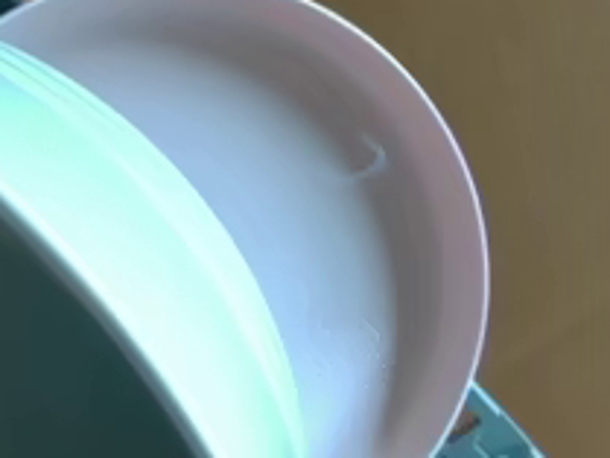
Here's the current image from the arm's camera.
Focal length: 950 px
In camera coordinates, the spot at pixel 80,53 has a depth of 0.270 m.
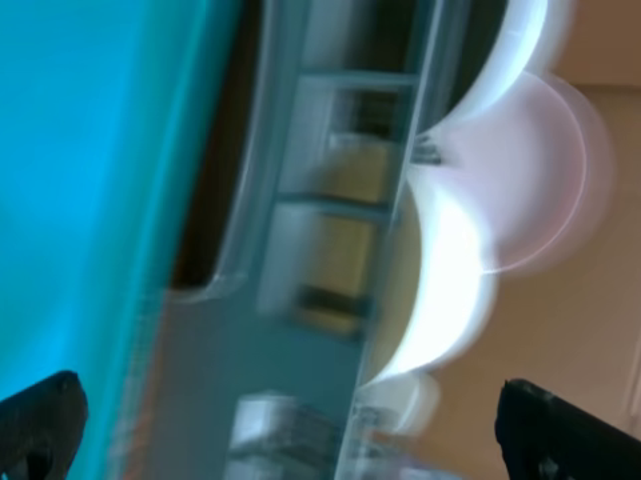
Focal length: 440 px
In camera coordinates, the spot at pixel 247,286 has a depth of 0.190 m.
